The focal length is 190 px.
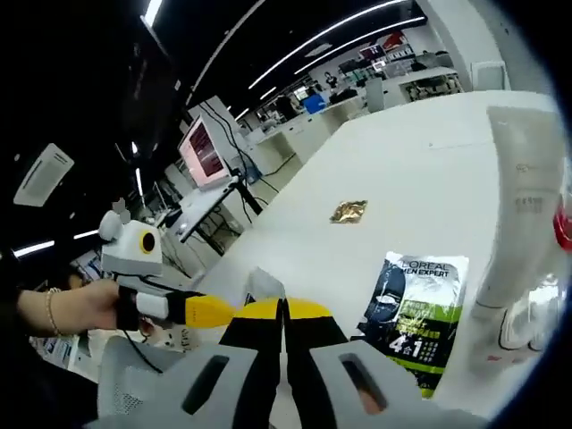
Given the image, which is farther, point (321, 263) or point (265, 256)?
point (265, 256)

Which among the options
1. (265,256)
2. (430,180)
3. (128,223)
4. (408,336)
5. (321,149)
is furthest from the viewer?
(321,149)

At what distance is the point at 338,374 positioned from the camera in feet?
0.138

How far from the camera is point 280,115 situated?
13.862 ft

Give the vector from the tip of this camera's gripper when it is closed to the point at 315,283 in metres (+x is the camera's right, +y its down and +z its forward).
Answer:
(0.036, 0.048, 0.143)

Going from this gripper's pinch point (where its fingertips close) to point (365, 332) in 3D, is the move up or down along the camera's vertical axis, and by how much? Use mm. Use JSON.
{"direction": "down", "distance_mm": 74}

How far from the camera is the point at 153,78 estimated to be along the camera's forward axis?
0.331 meters

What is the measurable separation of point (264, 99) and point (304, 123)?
327.0 centimetres

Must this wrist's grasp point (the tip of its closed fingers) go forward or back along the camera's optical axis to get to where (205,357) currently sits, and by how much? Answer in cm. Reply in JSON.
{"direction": "back", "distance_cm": 7.9}

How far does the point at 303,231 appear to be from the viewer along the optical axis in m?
0.398

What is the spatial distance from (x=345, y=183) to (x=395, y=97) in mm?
2025

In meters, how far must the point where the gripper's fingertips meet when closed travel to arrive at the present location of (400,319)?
0.128

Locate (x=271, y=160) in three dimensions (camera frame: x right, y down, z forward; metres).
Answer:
(-0.255, -1.125, 3.751)

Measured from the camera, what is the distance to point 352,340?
0.166 m

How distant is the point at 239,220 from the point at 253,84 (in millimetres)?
4452

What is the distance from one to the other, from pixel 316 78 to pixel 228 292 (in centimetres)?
605.8

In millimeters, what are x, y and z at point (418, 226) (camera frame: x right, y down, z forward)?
(201, 17, 230)

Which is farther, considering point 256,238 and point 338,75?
point 338,75

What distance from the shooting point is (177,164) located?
14.955 feet

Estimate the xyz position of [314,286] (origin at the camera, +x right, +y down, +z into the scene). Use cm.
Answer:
(4.6, 10.6, 26.7)

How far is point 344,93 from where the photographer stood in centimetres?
208.5

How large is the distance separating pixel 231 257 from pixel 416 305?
0.437 meters

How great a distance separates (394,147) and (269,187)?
115.16 inches

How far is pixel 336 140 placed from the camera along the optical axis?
79.6 centimetres

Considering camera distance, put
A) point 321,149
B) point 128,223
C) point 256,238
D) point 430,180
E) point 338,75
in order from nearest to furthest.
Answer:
point 128,223
point 430,180
point 256,238
point 321,149
point 338,75

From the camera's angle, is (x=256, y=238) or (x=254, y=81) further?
(x=254, y=81)

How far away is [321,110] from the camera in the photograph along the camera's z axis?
231.5cm
